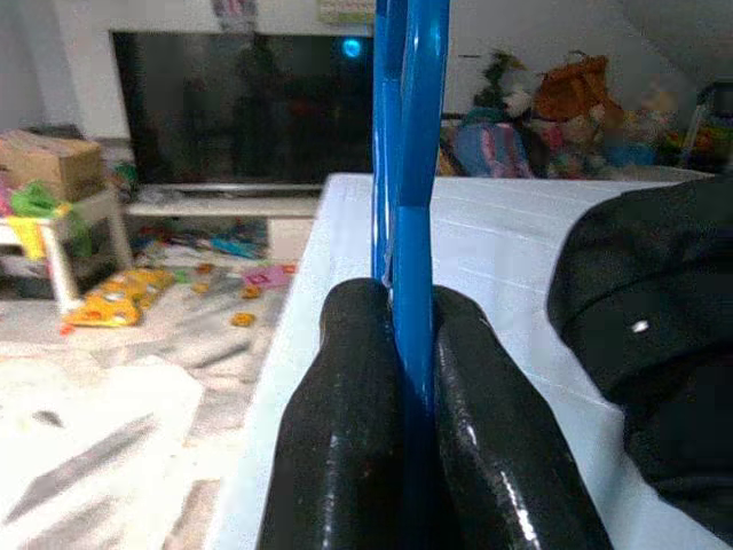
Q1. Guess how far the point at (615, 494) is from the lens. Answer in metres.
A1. That's 0.198 m.

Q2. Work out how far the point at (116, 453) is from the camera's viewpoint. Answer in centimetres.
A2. That's 114.3 cm.

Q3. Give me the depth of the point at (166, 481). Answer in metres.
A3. 1.055 m from the camera.

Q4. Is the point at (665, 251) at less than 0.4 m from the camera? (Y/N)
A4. Y

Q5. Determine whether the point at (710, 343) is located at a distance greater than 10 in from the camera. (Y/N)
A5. N

